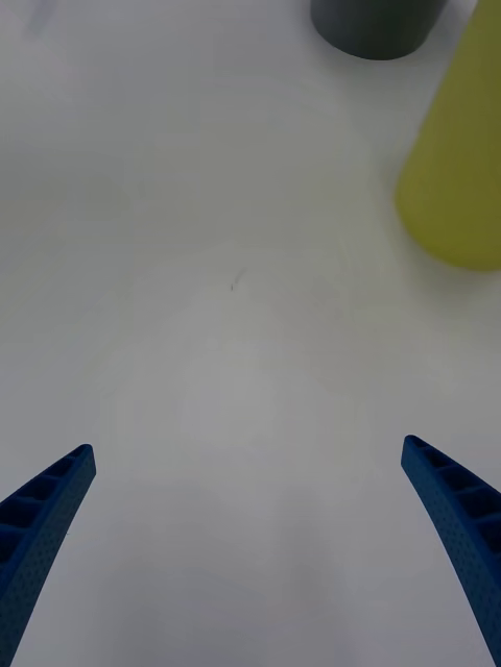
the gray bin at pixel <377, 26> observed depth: 45.6 cm.
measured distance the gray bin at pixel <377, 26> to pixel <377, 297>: 31.9 cm.
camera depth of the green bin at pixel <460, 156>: 31.7 cm.
